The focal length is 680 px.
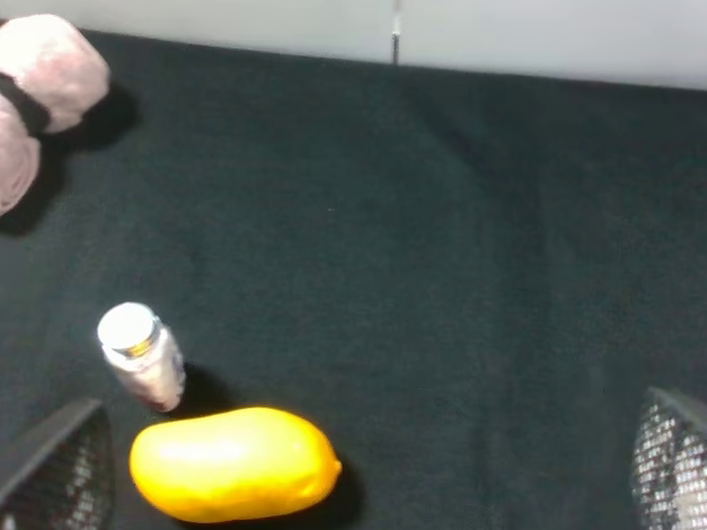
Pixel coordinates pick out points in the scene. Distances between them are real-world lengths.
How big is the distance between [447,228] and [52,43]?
0.34 m

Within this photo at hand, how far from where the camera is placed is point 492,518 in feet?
1.38

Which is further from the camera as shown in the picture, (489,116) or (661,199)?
(489,116)

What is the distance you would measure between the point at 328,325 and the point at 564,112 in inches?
12.00

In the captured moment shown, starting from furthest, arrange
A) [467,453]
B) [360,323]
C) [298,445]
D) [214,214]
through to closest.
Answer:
[214,214] > [360,323] > [467,453] > [298,445]

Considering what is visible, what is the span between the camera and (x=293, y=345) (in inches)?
19.02

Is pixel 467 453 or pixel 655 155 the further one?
pixel 655 155

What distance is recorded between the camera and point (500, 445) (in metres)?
0.45

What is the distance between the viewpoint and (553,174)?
581mm

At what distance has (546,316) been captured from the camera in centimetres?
50.3

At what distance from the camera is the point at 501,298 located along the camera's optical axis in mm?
511

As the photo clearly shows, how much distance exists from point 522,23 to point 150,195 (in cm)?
35.6

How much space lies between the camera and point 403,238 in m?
0.54

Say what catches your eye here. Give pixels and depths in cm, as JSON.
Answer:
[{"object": "jar", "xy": [141, 355], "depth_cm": 40.0}, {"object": "mango", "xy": [231, 464], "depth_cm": 38.4}]

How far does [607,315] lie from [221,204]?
1.006ft

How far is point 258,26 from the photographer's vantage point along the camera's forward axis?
0.65 metres

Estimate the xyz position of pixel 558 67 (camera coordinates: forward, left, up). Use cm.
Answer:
(65.0, -19.2, 18.6)

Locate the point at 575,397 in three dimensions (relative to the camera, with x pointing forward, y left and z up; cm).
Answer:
(46.8, -15.0, -9.0)
